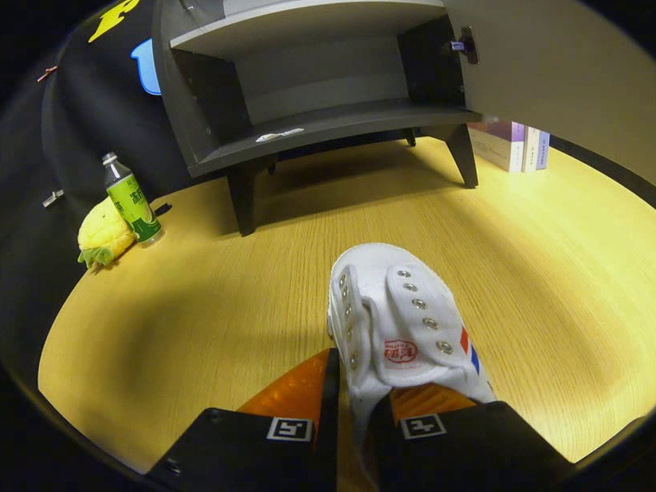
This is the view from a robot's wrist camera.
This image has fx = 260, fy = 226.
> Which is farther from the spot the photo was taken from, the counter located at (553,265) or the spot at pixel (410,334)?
counter located at (553,265)
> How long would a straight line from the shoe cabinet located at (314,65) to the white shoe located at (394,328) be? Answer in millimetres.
539
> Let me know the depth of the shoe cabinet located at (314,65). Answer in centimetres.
39.9
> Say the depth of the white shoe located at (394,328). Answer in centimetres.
11.7
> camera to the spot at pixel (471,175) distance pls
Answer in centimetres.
30.2
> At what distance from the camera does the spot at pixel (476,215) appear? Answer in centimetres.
26.3
